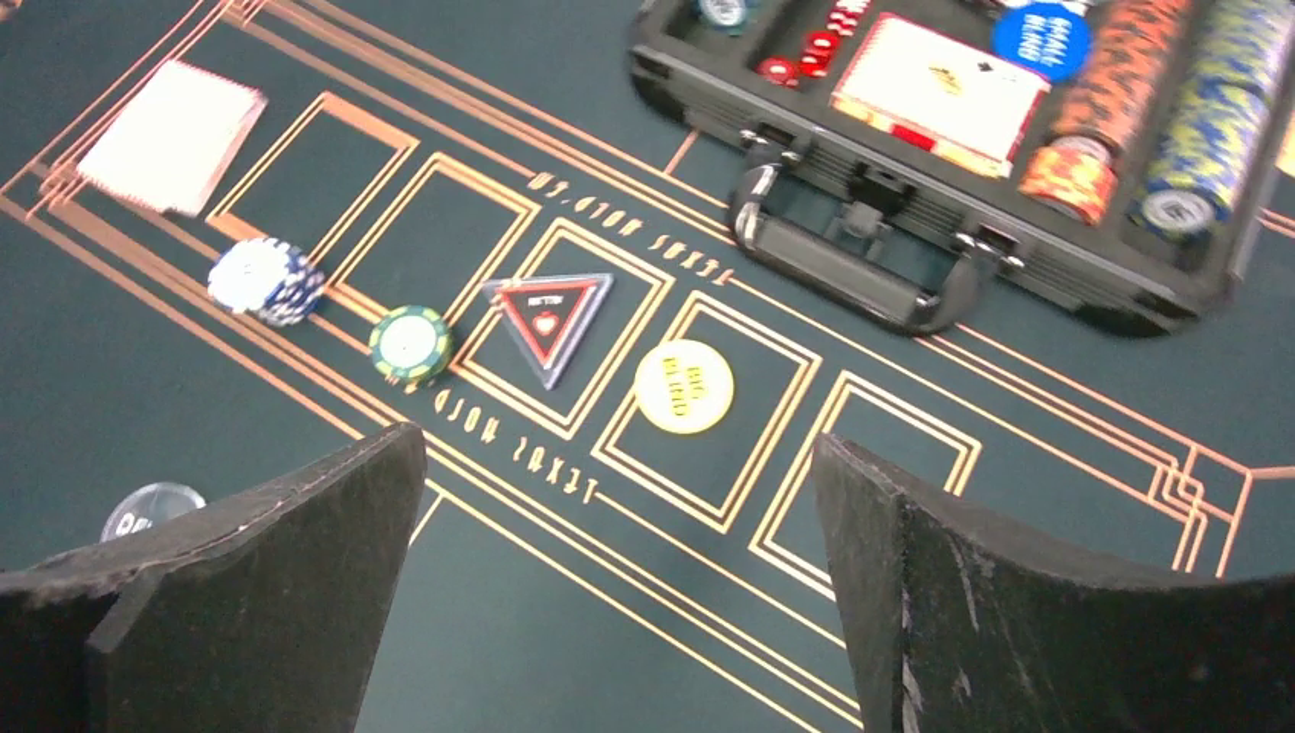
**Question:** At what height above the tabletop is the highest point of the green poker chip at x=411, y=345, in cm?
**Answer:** 2.0

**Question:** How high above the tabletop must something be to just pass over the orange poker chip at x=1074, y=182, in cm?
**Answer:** 6.5

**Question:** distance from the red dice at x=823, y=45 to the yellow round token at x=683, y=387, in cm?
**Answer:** 20.8

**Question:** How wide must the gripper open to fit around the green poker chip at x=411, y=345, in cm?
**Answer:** 4.2

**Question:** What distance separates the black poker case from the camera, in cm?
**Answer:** 30.9

